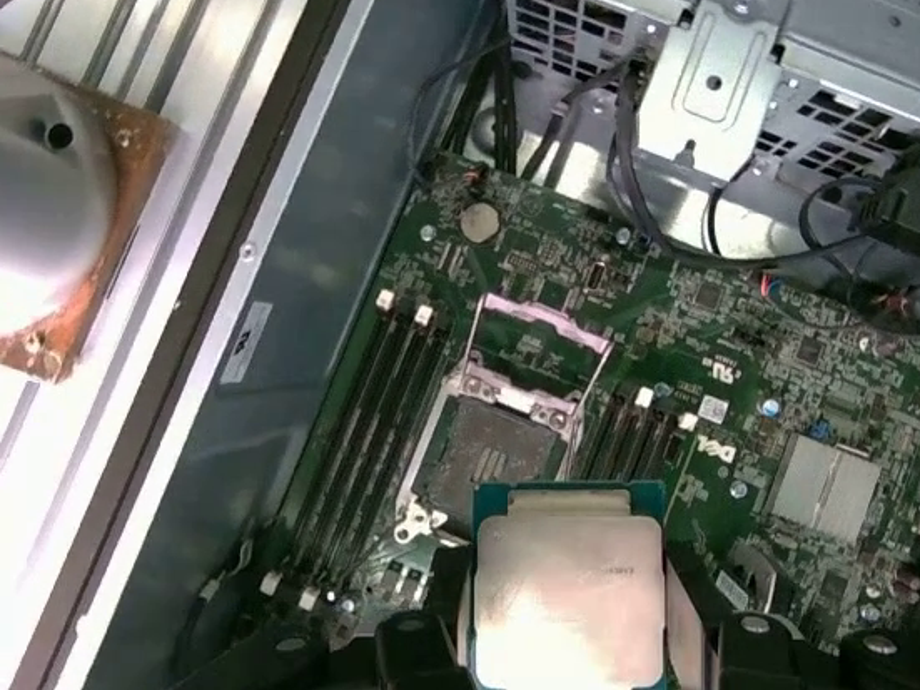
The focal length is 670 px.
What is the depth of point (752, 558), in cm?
28.6
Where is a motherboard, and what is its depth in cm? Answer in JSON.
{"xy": [531, 345], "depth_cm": 33.8}
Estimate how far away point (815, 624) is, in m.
0.325
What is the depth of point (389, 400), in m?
0.334
